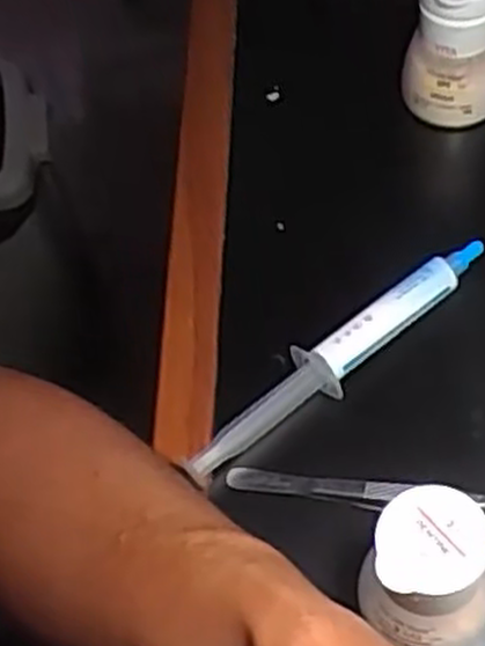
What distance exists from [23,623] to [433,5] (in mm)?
303

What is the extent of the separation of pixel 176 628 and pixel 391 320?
175mm

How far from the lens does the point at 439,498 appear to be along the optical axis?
11.11 inches

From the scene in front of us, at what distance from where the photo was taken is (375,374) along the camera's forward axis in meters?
0.384

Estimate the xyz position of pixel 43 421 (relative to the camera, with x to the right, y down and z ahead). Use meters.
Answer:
(-0.068, 0.035, 0.327)

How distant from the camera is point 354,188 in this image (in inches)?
20.26

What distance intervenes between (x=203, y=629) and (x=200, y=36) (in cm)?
33.4

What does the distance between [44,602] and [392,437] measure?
154mm

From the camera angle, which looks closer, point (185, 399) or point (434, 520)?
point (434, 520)

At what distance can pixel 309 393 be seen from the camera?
0.377 m

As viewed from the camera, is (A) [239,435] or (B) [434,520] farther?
(A) [239,435]

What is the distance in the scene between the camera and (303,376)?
0.376 meters

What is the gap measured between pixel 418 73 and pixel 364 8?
67mm

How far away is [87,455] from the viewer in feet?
1.015

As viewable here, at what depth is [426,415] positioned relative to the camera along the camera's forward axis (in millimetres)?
375

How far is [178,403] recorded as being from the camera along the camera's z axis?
0.388m

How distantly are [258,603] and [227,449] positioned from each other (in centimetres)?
13.1

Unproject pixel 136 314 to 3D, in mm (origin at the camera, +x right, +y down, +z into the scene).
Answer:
(-139, -7, 1263)

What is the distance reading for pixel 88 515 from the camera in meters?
0.288

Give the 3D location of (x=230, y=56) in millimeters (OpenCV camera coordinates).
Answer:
(-4, -132, 490)
